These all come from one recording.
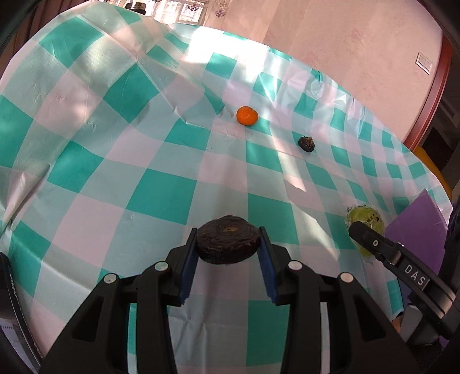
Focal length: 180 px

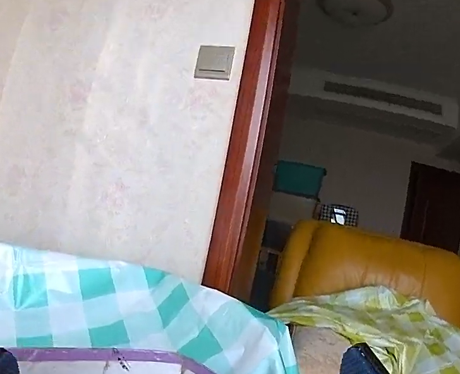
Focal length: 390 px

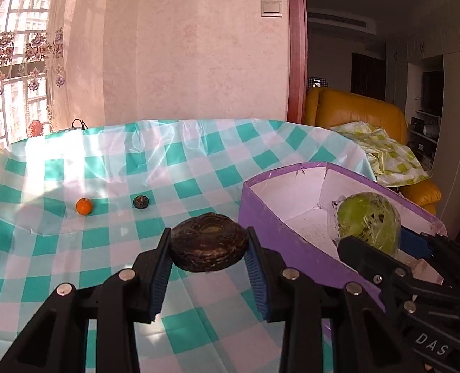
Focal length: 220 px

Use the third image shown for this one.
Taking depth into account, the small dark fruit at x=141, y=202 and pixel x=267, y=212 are 11.7 inches apart.
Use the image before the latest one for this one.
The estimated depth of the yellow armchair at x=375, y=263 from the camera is 52.2 inches.
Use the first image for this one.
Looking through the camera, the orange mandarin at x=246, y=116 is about 11.9 inches away.
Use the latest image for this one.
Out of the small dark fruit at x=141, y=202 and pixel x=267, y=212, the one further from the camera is the small dark fruit at x=141, y=202.
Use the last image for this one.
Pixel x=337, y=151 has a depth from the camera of 18.5 inches.
